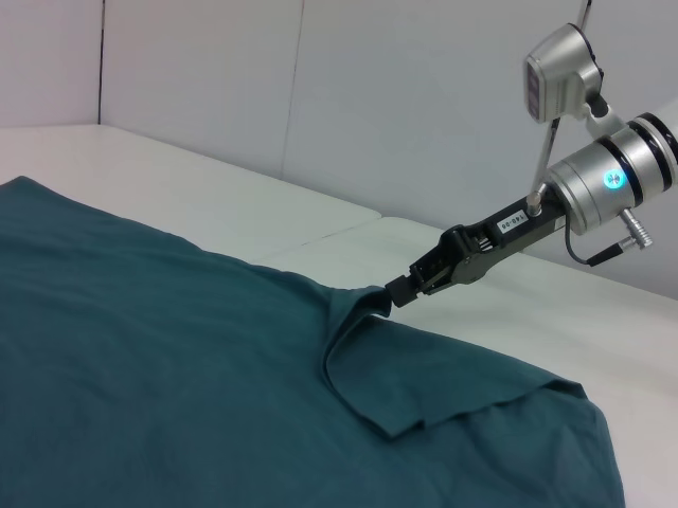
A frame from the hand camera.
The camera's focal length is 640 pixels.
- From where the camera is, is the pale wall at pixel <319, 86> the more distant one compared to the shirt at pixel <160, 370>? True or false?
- True.
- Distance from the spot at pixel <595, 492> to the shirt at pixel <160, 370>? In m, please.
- Approx. 0.274m.
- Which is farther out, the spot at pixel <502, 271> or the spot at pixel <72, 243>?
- The spot at pixel <502, 271>.
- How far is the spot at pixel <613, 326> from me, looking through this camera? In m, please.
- Approx. 0.643m.
